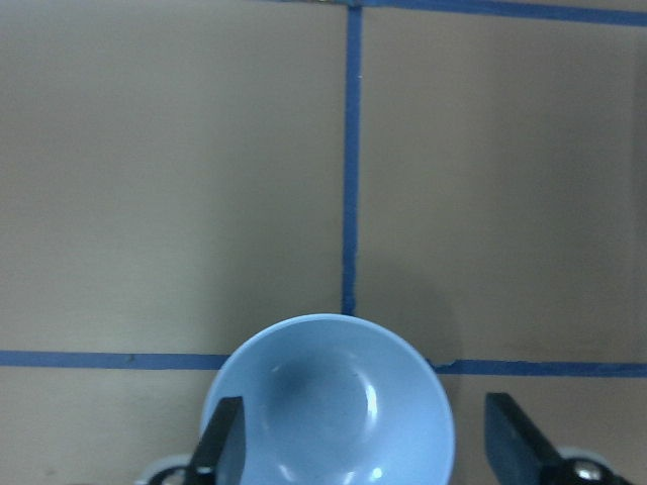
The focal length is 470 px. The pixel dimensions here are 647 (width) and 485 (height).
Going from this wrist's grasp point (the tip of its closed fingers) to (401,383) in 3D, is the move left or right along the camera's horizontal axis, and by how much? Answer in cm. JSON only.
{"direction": "right", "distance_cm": 3.3}

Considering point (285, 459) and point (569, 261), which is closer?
point (285, 459)

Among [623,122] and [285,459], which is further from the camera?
[623,122]

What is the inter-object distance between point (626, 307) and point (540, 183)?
10.3 centimetres

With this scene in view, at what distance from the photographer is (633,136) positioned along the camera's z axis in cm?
31.7

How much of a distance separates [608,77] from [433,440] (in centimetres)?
26.4

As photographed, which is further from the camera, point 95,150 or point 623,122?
point 623,122

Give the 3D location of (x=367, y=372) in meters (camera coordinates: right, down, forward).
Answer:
(0.026, 0.079, 0.290)

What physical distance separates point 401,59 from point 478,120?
6.5 cm

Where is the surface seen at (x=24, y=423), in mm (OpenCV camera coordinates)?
(-190, 113, 294)

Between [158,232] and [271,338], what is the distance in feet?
0.337

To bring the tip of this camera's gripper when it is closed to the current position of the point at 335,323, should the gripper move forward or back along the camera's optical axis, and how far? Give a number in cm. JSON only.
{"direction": "forward", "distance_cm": 10.6}

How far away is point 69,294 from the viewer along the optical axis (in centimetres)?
29.6

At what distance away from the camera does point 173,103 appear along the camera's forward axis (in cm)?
30.0

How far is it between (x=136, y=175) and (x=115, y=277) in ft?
0.218

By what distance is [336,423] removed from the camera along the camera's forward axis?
0.295 meters

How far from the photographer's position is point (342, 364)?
0.292 m

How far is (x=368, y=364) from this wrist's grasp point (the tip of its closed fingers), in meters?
0.128

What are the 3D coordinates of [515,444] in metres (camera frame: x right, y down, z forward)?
(0.050, 0.053, 0.124)

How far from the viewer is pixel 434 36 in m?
0.310

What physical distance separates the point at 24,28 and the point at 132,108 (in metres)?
0.084

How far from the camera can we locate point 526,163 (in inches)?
12.32

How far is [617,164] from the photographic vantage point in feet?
1.039

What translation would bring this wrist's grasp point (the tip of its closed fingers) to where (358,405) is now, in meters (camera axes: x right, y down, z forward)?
(0.008, 0.044, 0.134)

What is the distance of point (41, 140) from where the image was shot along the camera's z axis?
0.968ft
